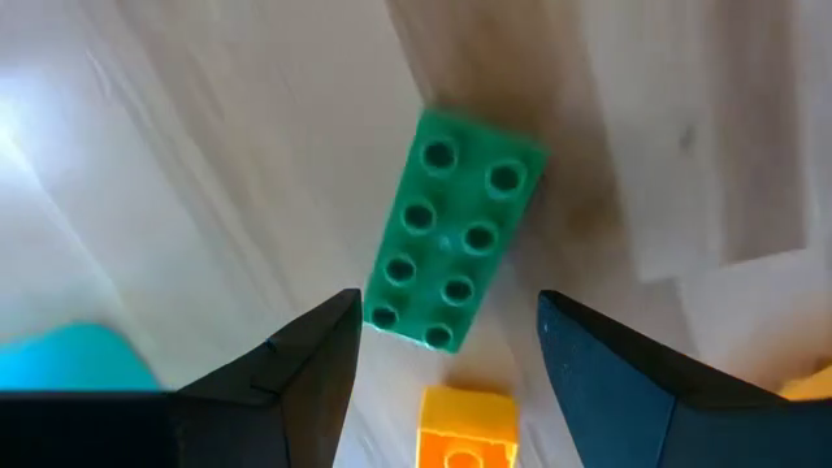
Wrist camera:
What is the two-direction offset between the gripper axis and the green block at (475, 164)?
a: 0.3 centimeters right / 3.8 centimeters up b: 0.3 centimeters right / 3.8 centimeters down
a
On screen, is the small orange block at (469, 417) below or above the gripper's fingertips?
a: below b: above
a
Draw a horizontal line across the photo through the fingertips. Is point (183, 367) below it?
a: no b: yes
b
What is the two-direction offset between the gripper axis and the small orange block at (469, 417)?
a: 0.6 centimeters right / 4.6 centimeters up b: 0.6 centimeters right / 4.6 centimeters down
b
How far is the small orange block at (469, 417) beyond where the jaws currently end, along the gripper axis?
1.2 centimeters.
